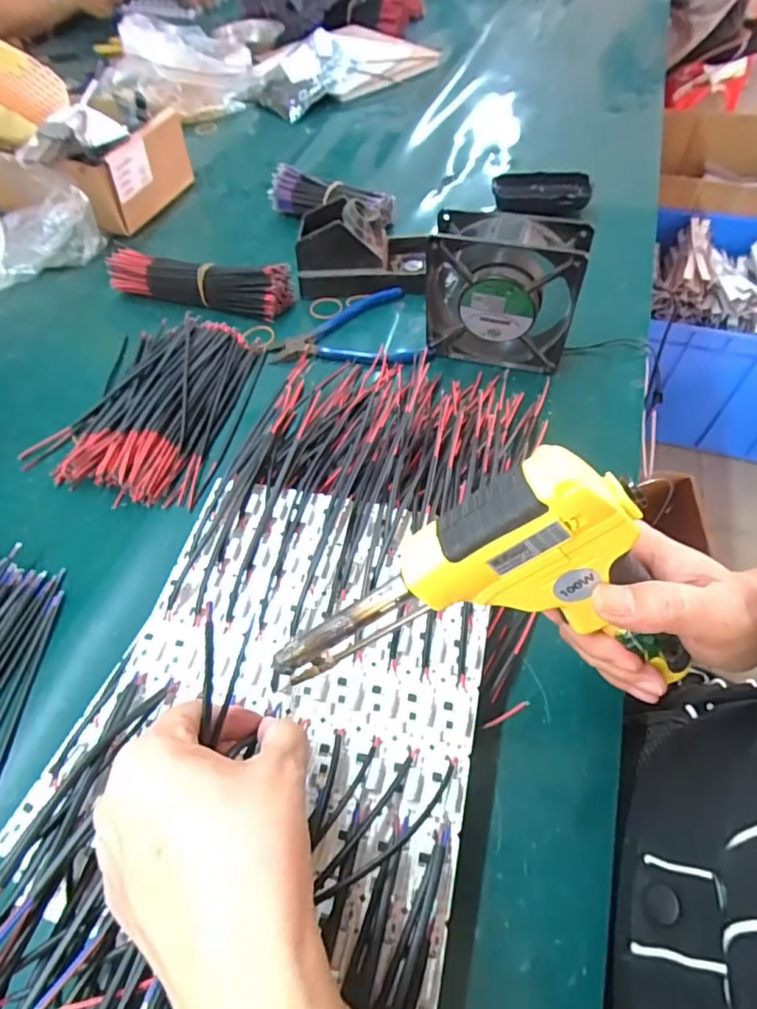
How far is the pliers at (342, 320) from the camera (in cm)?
51.2
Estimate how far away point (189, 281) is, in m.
0.531
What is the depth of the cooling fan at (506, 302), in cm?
43.7
